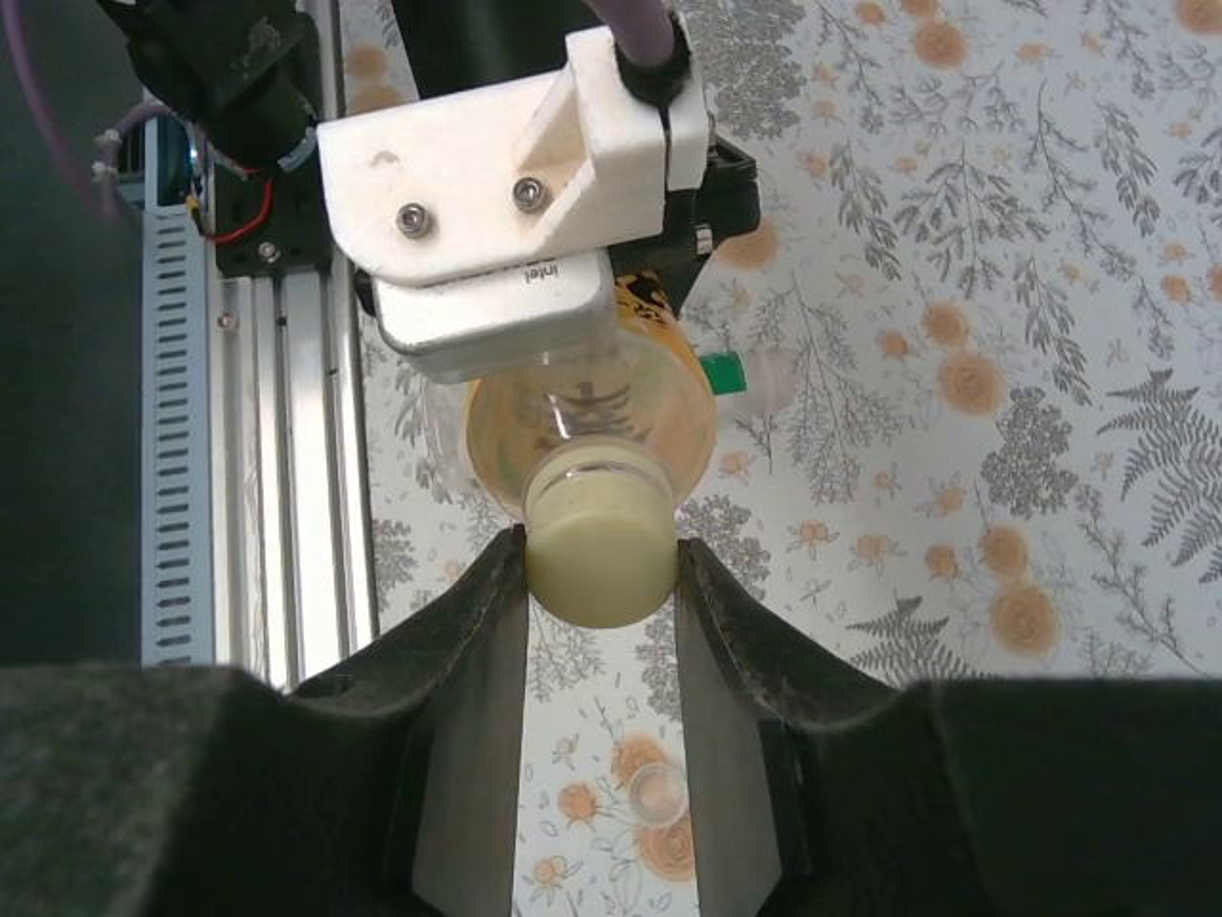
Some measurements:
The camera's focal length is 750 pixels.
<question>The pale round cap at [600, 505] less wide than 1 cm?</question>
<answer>no</answer>
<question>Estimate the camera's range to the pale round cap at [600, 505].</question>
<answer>13.7 cm</answer>
